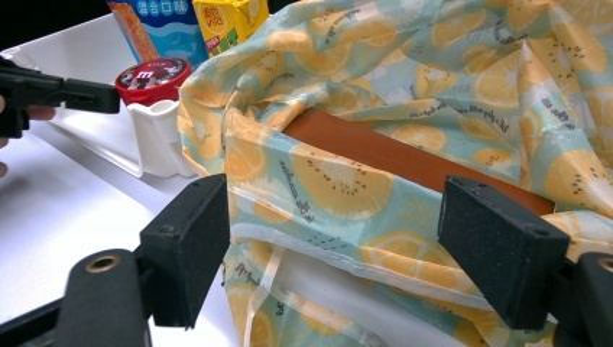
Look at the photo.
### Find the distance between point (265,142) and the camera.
154 millimetres

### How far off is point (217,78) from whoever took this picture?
209 millimetres

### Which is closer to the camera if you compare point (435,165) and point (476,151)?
point (435,165)

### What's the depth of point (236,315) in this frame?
169 millimetres

